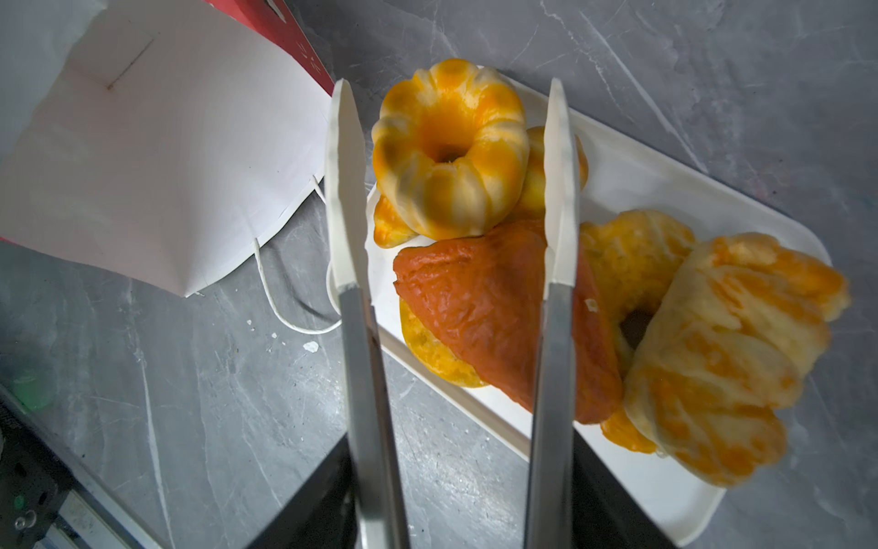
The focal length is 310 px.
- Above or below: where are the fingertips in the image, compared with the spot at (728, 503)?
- above
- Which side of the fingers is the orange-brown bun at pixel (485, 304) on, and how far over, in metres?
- 0.015 m right
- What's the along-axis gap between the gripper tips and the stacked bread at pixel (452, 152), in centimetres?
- approx. 12.4 cm
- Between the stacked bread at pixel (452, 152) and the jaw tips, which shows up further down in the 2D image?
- the jaw tips
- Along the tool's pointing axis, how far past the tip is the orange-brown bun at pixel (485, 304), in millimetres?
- approx. 68 mm
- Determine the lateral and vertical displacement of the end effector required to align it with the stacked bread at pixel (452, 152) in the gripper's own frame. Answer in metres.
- 0.002 m left, 0.062 m up
